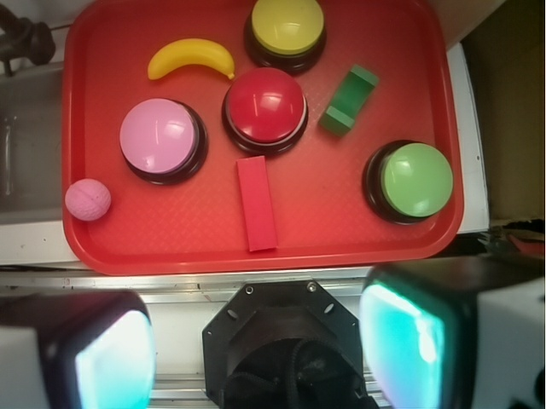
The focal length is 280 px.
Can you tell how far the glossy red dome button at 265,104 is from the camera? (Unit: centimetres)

25.1 cm

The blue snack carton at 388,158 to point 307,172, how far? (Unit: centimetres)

This photo doesn't show any blue snack carton.

